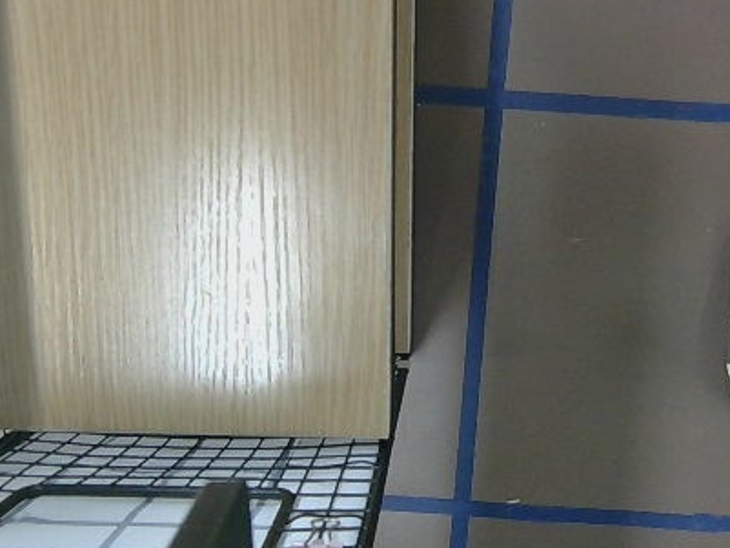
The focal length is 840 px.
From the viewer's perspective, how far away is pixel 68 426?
420 millimetres

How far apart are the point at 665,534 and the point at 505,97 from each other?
269 millimetres

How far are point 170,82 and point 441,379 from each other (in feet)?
0.707

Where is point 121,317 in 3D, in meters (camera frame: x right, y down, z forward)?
(-0.115, 0.021, 0.409)

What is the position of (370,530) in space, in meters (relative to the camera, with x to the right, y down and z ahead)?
(0.002, 0.095, 0.309)

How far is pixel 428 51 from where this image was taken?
0.461 meters

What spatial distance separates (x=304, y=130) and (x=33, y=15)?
0.132m

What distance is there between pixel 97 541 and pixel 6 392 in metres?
0.135

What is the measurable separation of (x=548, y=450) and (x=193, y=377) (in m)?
0.207

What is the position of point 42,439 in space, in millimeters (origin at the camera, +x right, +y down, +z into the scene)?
(-158, 82, 428)

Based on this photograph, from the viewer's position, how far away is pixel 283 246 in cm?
39.8

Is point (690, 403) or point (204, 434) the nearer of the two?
point (204, 434)

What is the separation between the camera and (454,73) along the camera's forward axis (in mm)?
461

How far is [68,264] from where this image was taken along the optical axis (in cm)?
40.9

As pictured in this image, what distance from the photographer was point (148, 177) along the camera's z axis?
15.70 inches

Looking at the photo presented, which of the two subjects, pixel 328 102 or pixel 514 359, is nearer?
pixel 328 102

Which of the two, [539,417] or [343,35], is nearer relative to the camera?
[343,35]

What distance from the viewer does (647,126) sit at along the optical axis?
0.456 meters

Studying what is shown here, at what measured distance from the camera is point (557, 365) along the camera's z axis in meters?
0.473

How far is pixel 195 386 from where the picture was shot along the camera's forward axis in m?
0.410

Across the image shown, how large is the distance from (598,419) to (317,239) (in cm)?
20.0
